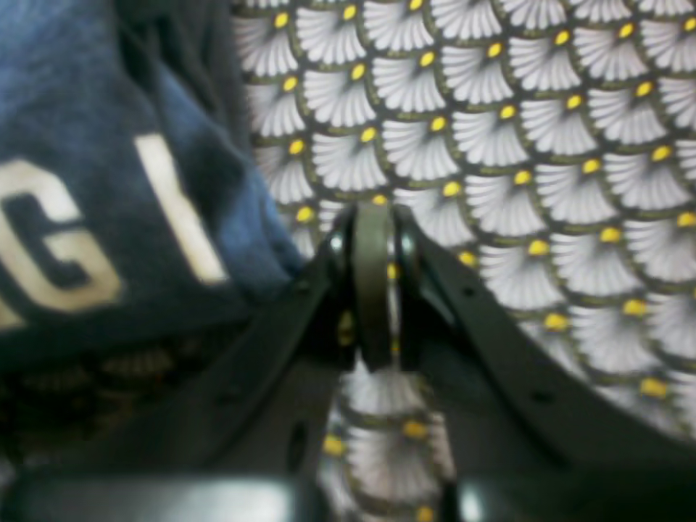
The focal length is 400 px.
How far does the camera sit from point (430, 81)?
0.154 metres

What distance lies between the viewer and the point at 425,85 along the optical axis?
154 mm

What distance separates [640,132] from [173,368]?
19.4 cm

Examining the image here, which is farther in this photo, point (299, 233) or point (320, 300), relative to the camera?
point (299, 233)

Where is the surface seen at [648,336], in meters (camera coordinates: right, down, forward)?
(0.106, 0.026, 0.129)

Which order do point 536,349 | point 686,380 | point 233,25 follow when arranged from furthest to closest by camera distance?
point 233,25 > point 686,380 > point 536,349

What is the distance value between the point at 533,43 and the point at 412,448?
0.530ft

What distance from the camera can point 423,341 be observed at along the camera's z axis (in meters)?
0.092

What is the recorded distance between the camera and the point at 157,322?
135 millimetres

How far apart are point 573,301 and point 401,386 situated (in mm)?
68

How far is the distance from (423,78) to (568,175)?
0.222 feet

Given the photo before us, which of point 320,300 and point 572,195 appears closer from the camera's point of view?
point 320,300

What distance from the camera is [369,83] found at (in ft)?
0.513

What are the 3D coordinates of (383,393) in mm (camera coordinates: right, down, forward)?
(12, 45, 134)

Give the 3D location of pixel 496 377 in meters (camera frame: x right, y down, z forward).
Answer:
(0.023, 0.018, 0.059)

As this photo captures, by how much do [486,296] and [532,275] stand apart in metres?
0.069

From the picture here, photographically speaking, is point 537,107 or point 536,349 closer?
point 536,349

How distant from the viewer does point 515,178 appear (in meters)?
0.144

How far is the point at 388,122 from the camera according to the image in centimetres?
15.3

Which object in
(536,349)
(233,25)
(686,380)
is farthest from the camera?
(233,25)

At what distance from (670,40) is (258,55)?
168mm

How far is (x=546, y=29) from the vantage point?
0.155 m

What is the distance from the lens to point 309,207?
14.9 cm
